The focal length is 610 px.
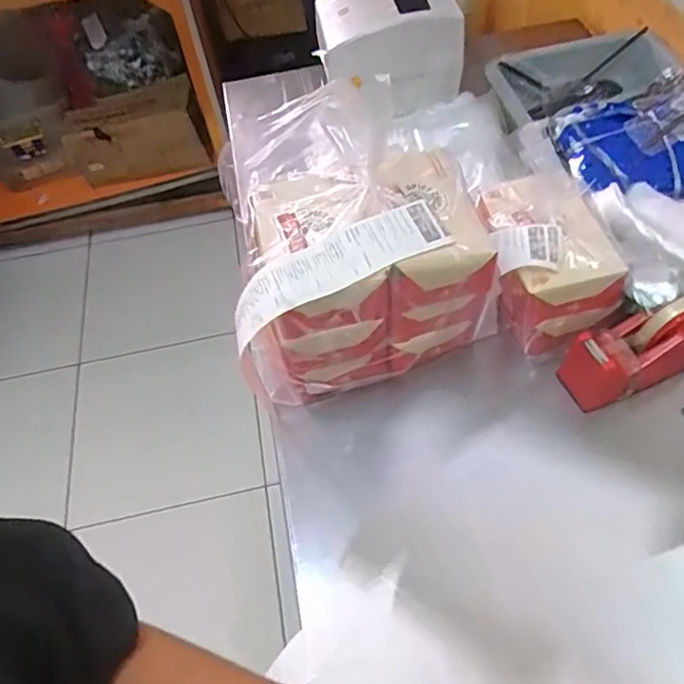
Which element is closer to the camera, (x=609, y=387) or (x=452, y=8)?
(x=609, y=387)

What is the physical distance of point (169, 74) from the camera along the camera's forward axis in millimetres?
1839

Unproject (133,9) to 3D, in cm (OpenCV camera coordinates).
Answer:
(-52.7, -84.3, 152.3)

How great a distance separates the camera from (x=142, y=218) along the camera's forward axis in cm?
212.8

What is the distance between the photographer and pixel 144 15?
156.3 centimetres

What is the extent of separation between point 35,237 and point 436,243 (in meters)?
1.876

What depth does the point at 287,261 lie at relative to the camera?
0.589 meters

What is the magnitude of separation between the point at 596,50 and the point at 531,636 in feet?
2.823

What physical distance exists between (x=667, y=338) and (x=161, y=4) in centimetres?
140.4

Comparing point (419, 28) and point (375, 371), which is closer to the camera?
point (375, 371)

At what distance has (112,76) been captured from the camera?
1.843 meters

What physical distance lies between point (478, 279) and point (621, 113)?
1.247 feet

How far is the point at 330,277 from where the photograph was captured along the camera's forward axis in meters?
0.575

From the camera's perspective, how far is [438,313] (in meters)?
0.655

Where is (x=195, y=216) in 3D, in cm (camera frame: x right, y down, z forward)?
(-53.2, -46.0, 222.3)

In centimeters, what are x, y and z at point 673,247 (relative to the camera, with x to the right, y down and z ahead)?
(36.3, -10.4, 65.9)

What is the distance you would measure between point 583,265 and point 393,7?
0.518m

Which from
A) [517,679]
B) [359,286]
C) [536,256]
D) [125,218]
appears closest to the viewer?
[517,679]

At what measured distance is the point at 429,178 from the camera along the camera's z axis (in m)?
0.656

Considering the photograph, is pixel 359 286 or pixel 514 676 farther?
pixel 359 286

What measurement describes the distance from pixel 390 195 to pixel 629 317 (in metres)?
0.305

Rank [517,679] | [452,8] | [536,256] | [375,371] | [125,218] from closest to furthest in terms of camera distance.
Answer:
[517,679] → [536,256] → [375,371] → [452,8] → [125,218]

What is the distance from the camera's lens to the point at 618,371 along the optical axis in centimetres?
63.5
